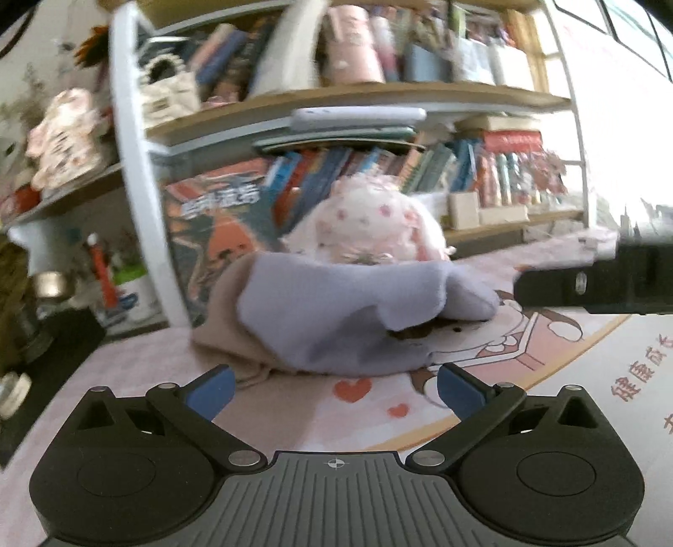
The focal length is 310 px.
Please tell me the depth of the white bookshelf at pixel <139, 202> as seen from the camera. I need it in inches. The camera is 16.0in from the white bookshelf at pixel <139, 202>.
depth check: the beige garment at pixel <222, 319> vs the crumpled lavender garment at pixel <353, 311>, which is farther My answer is the beige garment.
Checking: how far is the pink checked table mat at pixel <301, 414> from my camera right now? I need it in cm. The depth is 24.5cm.
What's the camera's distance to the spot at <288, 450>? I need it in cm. Somewhere near 20.7cm.
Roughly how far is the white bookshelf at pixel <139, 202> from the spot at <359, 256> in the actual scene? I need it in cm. They're about 35.2cm apart.
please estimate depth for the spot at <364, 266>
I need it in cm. Roughly 22.8cm.
